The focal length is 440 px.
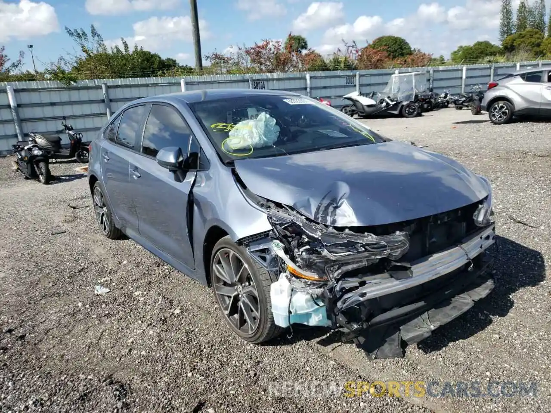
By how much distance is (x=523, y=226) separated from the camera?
5.04 metres

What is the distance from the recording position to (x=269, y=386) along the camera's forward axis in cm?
277

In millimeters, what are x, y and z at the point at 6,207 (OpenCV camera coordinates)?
(-4795, 11, 7895)

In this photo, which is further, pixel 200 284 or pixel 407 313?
pixel 200 284

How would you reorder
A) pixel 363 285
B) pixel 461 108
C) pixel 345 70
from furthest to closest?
pixel 345 70
pixel 461 108
pixel 363 285

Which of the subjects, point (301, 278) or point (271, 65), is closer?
point (301, 278)

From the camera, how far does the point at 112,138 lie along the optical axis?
5.10m

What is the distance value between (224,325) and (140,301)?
96 cm

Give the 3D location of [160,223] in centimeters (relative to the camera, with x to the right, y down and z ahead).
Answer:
(-103, 15, 396)

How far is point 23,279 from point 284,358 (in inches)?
123

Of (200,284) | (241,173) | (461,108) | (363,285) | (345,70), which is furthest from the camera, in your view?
(345,70)

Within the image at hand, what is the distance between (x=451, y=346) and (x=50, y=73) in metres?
15.7

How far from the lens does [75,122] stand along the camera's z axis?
48.1 ft

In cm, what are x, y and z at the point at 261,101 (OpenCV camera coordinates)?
(-13, -98, 414)

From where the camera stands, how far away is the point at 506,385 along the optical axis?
263cm

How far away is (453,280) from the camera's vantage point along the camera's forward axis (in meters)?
2.98

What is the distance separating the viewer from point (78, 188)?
915 cm

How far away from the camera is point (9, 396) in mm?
2801

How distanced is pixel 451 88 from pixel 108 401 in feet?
87.1

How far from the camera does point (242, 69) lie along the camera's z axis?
24.7 m

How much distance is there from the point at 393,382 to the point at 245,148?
197 centimetres

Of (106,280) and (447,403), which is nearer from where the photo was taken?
(447,403)

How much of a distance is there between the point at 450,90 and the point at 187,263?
2503 cm
